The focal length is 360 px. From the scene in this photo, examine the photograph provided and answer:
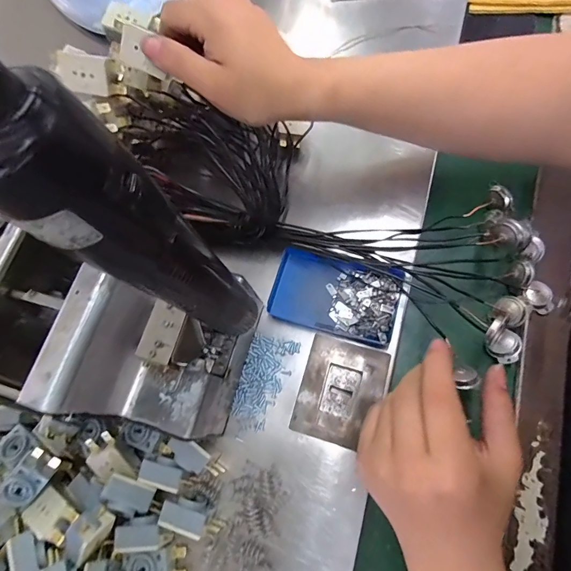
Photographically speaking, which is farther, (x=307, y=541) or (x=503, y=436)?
(x=307, y=541)

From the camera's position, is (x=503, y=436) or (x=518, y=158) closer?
(x=503, y=436)

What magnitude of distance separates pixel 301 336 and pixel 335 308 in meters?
0.044

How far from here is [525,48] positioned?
10.96 inches

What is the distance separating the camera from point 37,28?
648mm

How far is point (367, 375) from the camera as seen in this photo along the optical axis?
290 mm

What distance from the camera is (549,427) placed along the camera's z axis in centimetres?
29.9

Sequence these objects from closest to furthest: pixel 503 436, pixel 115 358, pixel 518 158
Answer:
pixel 503 436 < pixel 115 358 < pixel 518 158

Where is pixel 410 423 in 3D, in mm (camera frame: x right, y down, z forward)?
(73, 80, 212)

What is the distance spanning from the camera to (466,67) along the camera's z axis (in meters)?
0.292

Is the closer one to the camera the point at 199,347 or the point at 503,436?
the point at 503,436

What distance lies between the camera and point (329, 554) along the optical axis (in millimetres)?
282

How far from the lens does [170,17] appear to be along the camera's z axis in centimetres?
26.9

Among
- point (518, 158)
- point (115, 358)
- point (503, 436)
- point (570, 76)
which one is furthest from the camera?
point (518, 158)

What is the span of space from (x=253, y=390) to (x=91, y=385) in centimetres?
13.6

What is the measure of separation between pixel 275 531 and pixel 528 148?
14.76 inches

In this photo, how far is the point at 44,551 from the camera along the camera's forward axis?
27.8cm

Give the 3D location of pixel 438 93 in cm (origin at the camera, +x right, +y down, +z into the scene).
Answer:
(12.6, -15.8, 30.1)

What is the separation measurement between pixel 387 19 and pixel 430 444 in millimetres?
518

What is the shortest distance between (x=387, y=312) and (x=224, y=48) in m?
0.242

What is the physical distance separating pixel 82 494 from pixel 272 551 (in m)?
0.160

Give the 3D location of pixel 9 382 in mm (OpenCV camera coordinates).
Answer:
(-185, 65, 243)

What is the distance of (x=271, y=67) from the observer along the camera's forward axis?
0.887ft
